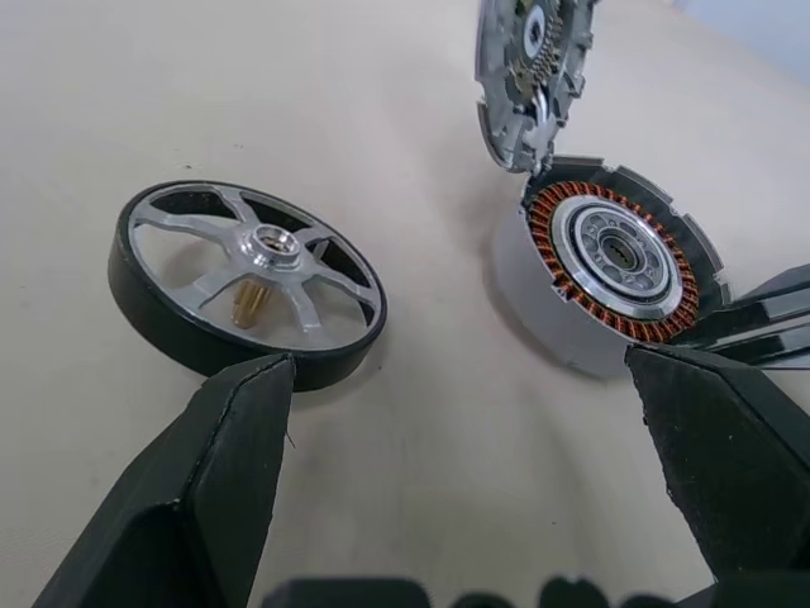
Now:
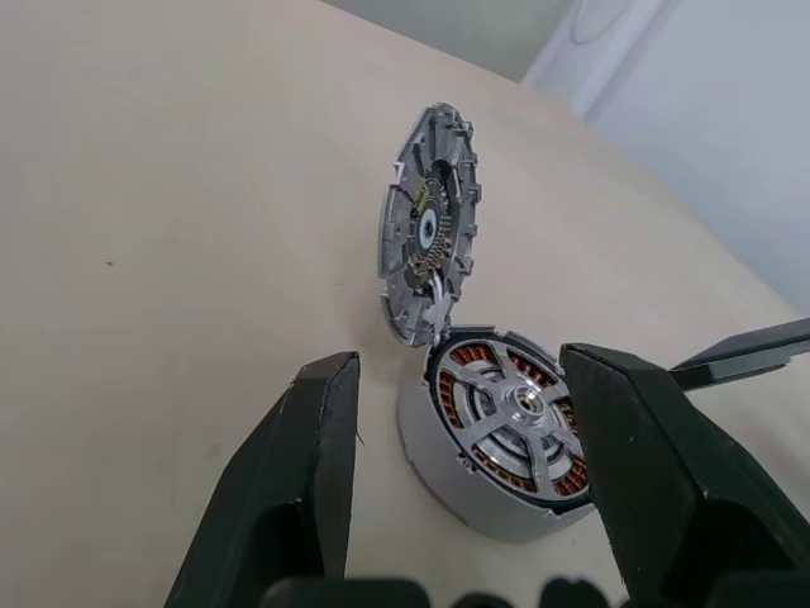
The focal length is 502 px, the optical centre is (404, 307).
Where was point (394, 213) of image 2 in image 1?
moved
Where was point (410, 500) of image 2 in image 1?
[488, 356]
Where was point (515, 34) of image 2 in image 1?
out of view
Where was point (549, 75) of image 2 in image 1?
out of view
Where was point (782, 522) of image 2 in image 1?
on the gripper
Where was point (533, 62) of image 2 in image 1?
out of view
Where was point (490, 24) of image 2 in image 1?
out of view
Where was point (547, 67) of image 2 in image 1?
out of view
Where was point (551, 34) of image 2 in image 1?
out of view
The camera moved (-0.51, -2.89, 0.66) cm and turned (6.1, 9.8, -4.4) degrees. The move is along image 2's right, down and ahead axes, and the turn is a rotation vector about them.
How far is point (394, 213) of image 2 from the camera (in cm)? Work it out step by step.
Same point in image 1: it moved, so can't triangulate
Estimated depth ~ 15.0 cm
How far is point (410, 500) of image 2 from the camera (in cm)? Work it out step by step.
Same point in image 1: (488, 356)
Lens distortion: small
Corrected for the turn = (488, 356) rotated by (-6.1, -9.8, 4.4) degrees = (396, 413)
Disparity in y = 413 - 500 = -87 px
Pixels from centre = 413 - 307 = 106 px
Depth = (focal length * move down - pixels from centre * move ahead) / disparity = (502 * (-2.89) - 106 * 0.66) / (-87) = (-1450.78 - 69.96) / (-87) = -1520.74 / (-87) = 17.5 cm
